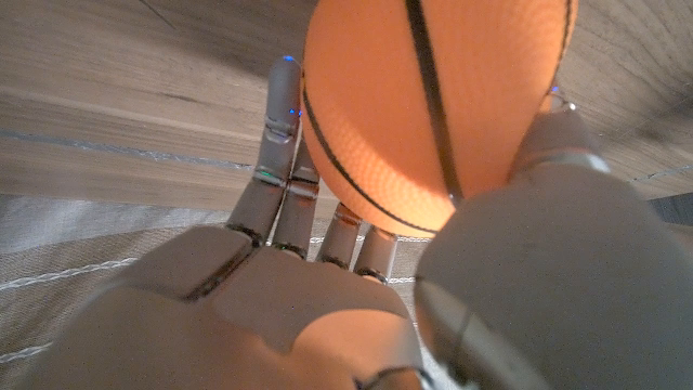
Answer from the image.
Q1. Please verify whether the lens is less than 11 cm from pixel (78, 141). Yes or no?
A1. No.

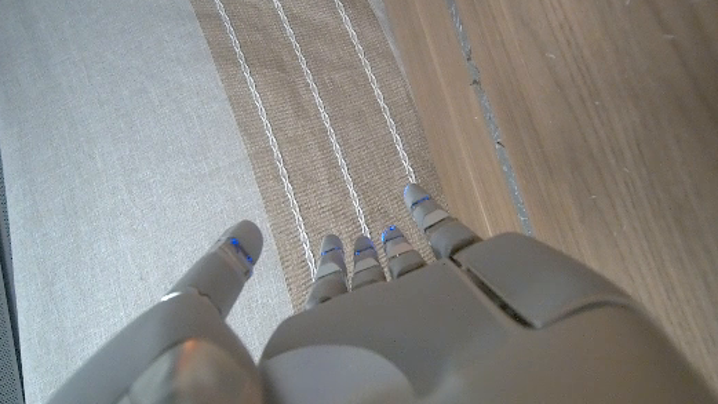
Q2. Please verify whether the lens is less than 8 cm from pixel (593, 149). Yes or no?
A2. No.

